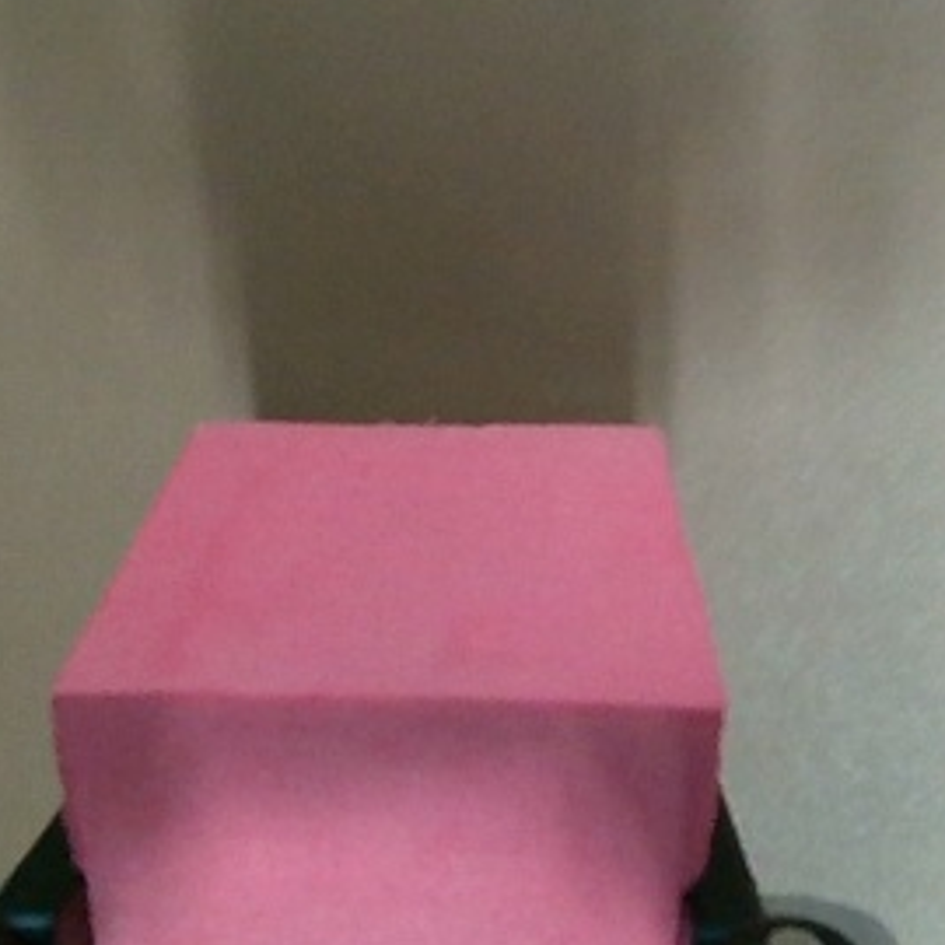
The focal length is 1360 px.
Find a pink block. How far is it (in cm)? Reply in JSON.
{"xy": [390, 694], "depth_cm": 11.5}
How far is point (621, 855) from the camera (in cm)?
11.9
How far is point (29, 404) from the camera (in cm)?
22.7
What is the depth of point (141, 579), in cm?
13.2
